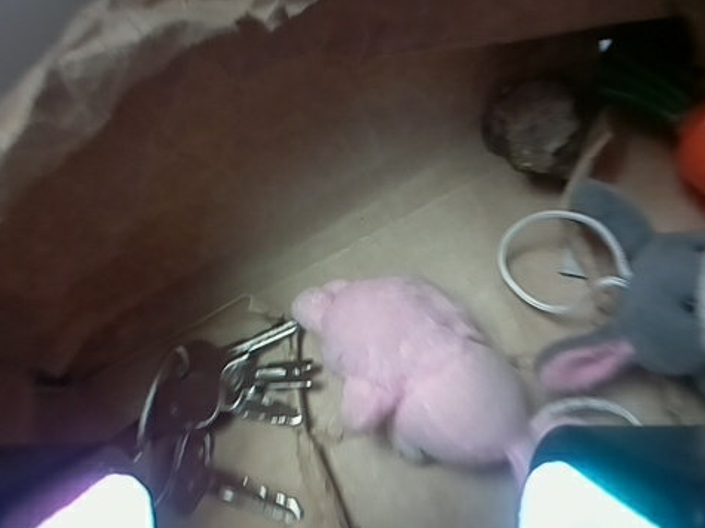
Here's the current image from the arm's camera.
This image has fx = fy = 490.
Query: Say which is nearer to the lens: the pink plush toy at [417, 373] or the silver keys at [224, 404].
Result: The pink plush toy.
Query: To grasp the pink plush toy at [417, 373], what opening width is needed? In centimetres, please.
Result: 4.5 centimetres.
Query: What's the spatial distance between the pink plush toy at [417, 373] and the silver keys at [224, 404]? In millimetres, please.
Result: 73 millimetres.
